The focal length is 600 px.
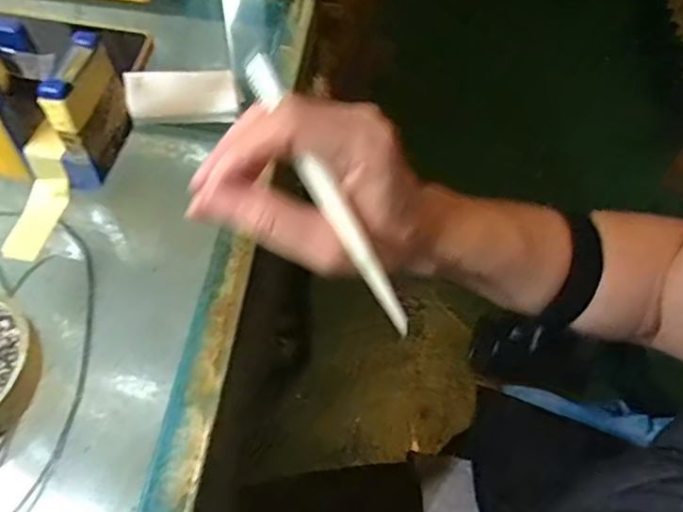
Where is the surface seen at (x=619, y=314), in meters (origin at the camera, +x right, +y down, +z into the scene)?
(0.165, 0.034, 0.362)

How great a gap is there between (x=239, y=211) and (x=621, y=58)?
125.6 centimetres

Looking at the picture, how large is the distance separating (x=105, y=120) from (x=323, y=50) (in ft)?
1.633

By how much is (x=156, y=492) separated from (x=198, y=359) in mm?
61

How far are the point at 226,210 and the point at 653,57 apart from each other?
1.352 m

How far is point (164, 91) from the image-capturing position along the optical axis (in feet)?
1.179

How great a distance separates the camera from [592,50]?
120.4 cm

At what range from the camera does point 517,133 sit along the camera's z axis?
1.159 metres

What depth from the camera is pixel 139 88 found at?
359 mm

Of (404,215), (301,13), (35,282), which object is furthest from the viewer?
(35,282)

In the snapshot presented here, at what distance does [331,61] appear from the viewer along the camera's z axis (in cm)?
77.1

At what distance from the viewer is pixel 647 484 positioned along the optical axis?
0.801ft

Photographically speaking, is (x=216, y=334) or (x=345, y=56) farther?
(x=345, y=56)

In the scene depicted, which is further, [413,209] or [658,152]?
[658,152]

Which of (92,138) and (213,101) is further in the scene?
(213,101)

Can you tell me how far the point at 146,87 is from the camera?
360 millimetres

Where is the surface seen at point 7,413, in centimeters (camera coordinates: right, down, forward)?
(-14.3, 6.6, 25.9)

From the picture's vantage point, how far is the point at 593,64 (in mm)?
1241

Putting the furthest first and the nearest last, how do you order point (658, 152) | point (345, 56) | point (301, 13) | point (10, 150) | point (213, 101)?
point (658, 152) > point (345, 56) > point (301, 13) > point (213, 101) > point (10, 150)

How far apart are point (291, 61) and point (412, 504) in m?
0.320

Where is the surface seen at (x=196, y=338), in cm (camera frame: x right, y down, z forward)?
(-7.3, 4.0, 30.2)

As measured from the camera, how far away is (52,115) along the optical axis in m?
0.278
